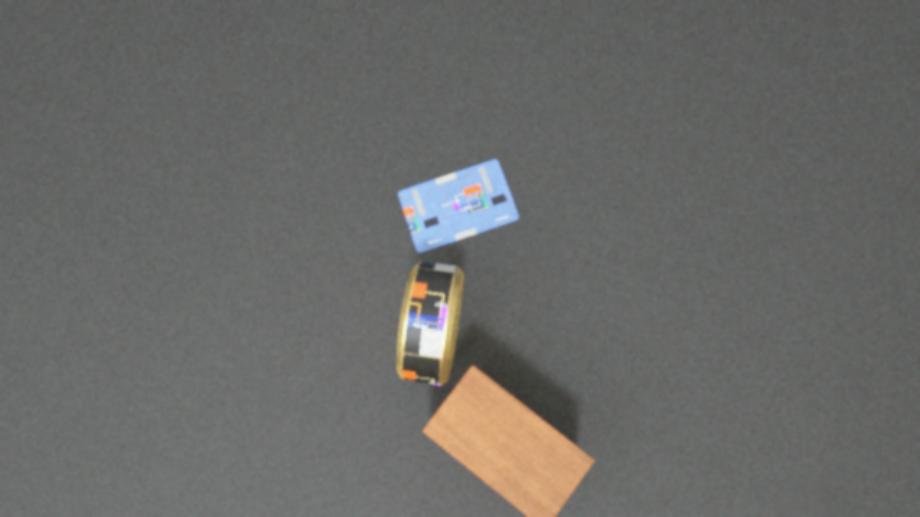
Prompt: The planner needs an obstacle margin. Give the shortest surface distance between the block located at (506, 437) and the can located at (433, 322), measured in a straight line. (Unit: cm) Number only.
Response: 0.8

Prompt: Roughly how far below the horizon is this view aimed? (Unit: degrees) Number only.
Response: 78

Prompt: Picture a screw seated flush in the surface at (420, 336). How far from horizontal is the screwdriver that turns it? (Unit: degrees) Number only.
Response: 71

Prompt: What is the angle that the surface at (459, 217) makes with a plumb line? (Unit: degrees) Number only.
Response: 90

